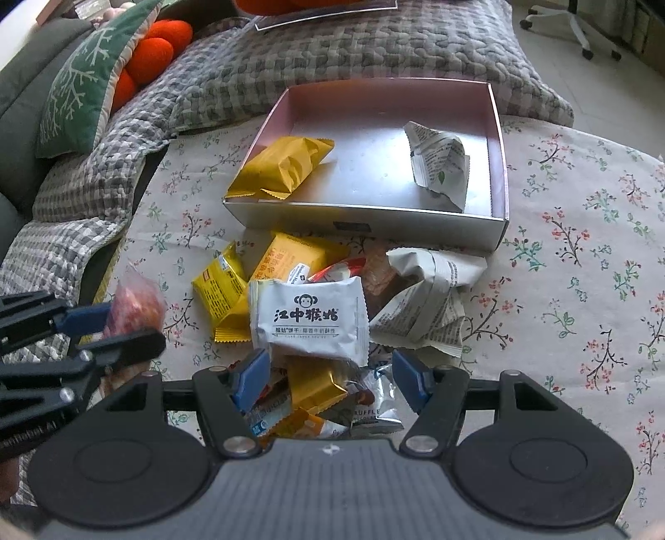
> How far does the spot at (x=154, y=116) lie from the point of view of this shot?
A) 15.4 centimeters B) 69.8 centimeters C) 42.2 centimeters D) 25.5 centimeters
C)
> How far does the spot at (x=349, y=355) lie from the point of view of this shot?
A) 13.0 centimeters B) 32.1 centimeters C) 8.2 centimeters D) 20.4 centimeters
D)
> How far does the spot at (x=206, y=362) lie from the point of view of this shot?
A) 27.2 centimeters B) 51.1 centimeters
A)
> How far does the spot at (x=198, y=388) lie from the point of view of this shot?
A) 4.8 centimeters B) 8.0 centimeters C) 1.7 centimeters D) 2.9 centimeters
B)
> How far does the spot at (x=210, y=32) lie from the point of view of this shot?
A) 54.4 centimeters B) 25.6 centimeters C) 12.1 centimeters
A)
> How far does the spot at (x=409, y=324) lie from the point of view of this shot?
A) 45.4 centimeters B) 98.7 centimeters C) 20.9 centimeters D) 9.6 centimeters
C)
